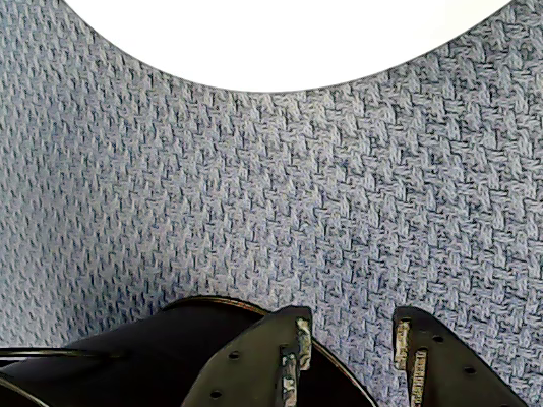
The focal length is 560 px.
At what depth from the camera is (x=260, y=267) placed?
203 mm

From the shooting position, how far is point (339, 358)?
0.199 meters

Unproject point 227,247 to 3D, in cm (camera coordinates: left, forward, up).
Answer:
(1.7, 20.7, -1.6)

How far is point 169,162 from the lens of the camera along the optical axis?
211 millimetres

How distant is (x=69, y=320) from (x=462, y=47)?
22.2cm

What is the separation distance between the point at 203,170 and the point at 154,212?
31mm

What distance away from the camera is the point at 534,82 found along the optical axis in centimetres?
13.7

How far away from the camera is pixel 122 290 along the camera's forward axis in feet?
0.785

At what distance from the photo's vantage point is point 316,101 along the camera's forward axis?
0.179 metres

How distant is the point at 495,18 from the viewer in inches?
5.49

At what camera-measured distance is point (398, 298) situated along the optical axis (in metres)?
0.181

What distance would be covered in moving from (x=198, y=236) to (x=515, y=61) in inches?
5.15

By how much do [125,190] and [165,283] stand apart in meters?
0.042

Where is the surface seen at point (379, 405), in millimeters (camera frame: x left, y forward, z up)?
(-39, 194, -76)

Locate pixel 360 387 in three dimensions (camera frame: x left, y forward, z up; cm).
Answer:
(-3.2, 19.8, -6.9)

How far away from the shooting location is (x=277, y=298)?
202 millimetres
